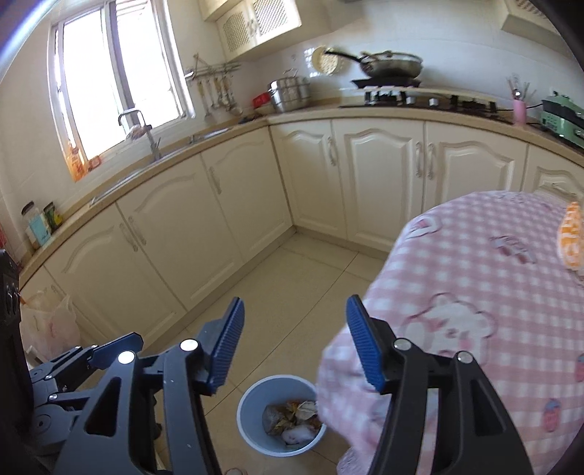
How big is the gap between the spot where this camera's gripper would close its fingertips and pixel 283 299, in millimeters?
1039

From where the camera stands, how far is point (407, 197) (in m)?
0.867

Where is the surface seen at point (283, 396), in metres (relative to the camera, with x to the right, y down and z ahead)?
(-0.038, 0.502, 0.625)

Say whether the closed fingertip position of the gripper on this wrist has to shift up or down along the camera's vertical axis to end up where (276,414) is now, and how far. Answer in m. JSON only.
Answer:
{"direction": "down", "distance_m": 0.526}

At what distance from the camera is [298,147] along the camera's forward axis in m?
1.099

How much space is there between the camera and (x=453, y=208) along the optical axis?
260 mm

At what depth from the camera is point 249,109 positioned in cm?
157.2

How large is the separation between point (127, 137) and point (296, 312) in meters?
1.374

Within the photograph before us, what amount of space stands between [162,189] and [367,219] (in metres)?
0.973

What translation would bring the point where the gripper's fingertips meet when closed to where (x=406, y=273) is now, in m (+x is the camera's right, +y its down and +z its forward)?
(0.107, -0.009, 0.069)

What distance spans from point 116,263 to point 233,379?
706 millimetres

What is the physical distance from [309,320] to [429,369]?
99.0 centimetres

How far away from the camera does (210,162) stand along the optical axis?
0.944 m

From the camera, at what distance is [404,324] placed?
15.7cm

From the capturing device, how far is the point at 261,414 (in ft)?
1.907

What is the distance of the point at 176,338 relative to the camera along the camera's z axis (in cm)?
103.6

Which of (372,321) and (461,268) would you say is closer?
(372,321)

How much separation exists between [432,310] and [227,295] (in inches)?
47.60

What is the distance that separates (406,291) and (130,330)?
1.176m

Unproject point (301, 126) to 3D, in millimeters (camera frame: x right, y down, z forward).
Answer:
(34, -579, 1002)

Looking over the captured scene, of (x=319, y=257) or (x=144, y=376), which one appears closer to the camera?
(x=144, y=376)

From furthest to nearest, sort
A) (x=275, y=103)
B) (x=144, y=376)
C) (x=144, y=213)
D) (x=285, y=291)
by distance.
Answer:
(x=275, y=103), (x=285, y=291), (x=144, y=213), (x=144, y=376)

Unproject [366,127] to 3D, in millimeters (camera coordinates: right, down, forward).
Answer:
(292, -476, 795)

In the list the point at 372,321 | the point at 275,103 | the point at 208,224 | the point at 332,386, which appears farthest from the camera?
the point at 275,103

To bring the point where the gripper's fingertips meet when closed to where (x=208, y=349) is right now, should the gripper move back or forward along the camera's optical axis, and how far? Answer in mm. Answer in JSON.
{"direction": "back", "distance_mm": 50}

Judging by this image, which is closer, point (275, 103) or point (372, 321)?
point (372, 321)

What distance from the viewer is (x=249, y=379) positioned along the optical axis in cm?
81.5
